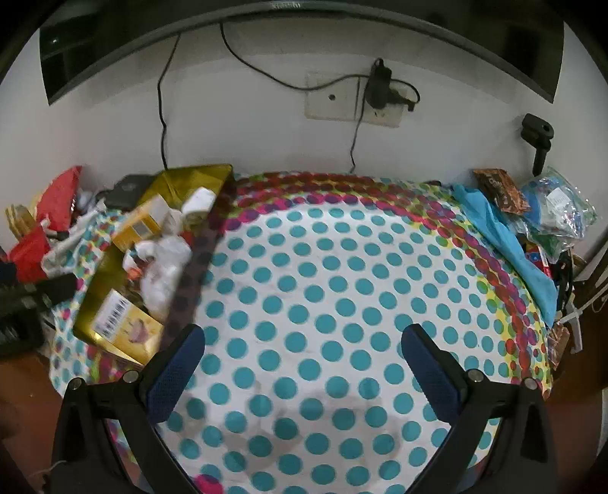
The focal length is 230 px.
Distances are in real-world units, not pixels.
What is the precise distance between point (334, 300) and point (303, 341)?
6.4 cm

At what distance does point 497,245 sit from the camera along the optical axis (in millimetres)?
317

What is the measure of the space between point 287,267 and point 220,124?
29.7 cm

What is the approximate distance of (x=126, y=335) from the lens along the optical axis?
176mm

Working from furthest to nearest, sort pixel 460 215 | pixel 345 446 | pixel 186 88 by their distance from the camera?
pixel 460 215 → pixel 186 88 → pixel 345 446

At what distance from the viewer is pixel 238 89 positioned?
312 millimetres

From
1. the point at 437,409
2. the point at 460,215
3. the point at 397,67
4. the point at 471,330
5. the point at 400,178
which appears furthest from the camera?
the point at 400,178

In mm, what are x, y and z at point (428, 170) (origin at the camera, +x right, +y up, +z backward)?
(270, 189, -425)

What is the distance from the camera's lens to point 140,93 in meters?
0.28

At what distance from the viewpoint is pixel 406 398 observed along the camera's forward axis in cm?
20.2

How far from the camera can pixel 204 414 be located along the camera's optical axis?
0.620 feet

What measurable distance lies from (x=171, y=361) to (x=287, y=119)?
408 millimetres

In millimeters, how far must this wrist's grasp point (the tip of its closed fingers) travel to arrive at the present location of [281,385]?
130

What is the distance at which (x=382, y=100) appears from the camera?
0.28 m

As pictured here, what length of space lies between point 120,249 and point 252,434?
293 mm

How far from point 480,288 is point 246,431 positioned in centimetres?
36.9

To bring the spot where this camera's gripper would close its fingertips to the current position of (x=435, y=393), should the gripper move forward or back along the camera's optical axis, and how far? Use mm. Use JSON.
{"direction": "back", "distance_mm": 62}

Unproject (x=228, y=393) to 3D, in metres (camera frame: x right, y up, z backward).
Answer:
(-0.078, -0.141, -0.207)

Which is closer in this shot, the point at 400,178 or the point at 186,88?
the point at 186,88

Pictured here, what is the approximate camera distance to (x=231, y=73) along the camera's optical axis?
0.29 m

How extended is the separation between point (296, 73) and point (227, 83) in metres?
0.12

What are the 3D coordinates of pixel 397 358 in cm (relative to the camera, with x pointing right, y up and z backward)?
(10.6, -11.2, -23.2)

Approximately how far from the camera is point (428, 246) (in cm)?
33.3

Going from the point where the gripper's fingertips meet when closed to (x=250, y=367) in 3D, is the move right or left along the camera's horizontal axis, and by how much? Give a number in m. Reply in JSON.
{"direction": "left", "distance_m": 0.057}

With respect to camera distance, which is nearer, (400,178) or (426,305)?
(426,305)

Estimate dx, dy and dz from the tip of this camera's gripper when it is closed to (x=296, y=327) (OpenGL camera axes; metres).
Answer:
(-0.008, -0.042, -0.127)

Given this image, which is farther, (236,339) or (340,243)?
(340,243)
